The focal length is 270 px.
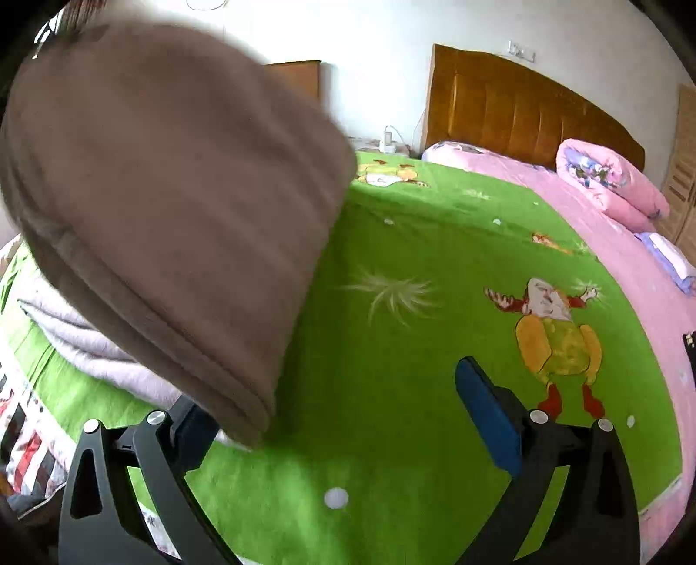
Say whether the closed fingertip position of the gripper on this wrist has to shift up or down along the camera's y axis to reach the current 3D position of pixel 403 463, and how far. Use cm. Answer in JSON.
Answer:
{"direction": "down", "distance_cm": 4.2}

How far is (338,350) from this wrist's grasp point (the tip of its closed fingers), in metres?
0.015

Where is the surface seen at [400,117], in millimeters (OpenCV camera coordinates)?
(291, -956, 1282)

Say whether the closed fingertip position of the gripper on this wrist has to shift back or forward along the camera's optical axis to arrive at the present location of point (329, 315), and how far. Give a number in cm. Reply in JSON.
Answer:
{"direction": "forward", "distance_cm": 3.2}

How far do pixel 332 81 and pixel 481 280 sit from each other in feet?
5.021

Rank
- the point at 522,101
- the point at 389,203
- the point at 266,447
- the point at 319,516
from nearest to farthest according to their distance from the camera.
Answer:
the point at 319,516 → the point at 266,447 → the point at 389,203 → the point at 522,101

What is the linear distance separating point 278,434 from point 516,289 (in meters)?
0.198

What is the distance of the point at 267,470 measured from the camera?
0.093m

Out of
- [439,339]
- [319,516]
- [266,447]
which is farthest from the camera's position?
[439,339]

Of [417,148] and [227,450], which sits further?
[417,148]

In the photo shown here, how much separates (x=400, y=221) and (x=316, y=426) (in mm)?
199

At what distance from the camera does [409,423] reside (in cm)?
11.4

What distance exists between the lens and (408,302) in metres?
0.174

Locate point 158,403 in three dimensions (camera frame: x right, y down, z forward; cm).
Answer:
(-9.7, 5.9, 10.2)

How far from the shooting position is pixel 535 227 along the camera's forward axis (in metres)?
0.283

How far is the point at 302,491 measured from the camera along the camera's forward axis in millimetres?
87

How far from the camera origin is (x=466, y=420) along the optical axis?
0.115m

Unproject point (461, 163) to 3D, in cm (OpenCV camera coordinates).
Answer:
(40.4, -44.5, 83.0)

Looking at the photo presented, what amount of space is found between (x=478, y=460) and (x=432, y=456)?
24 millimetres

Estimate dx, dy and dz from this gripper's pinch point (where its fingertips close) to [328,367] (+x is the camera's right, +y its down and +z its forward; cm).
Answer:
(-1.2, 0.4, 0.5)

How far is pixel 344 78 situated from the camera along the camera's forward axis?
1.165m

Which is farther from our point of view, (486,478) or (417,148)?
(417,148)

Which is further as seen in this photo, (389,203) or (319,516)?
(389,203)

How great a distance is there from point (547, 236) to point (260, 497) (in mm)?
377

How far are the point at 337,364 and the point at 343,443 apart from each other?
0.043 metres

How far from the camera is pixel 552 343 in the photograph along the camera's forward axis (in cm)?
15.0

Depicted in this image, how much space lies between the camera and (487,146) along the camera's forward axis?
1.135 m
